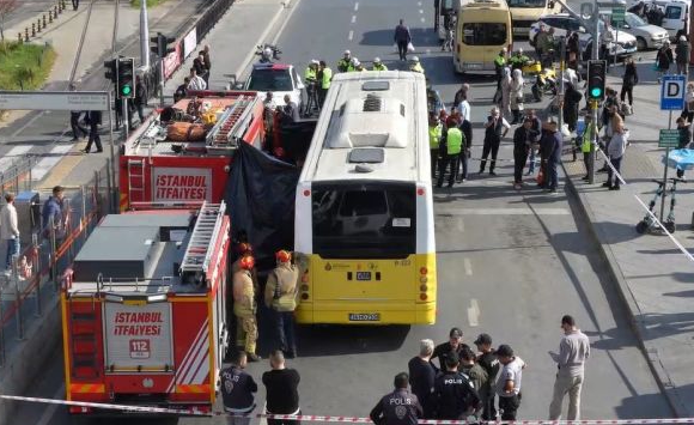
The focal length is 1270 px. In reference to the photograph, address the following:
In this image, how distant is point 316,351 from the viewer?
747 inches

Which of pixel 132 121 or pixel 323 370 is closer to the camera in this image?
pixel 323 370

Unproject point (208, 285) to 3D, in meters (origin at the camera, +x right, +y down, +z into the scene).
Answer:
(-1.70, 0.90, 15.66)

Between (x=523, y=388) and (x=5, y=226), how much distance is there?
10.6m

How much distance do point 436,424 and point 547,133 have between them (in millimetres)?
13705

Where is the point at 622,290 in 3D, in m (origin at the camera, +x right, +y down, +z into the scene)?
(4.56, 1.29, 20.88)

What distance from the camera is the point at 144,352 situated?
15.7 metres

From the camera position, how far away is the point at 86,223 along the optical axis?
73.2 feet

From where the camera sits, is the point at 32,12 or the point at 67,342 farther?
the point at 32,12

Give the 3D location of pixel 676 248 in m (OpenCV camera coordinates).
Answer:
(6.04, 0.66, 23.08)

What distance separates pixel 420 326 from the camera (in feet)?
65.5

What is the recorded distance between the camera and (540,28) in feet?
142

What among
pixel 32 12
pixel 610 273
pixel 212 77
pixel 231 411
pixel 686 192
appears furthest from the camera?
pixel 32 12

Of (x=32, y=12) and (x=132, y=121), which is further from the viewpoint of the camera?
(x=32, y=12)

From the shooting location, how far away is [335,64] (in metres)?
43.6

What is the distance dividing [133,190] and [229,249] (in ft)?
7.77

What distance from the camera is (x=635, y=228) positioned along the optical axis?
79.7ft

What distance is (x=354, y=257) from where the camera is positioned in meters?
18.4

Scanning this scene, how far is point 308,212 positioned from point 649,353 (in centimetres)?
536

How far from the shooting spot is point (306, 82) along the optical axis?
37288 mm

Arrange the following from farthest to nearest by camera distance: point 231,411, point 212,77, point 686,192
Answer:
point 212,77 > point 686,192 > point 231,411

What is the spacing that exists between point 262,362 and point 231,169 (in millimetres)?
3764

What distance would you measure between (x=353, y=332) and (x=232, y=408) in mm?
5186
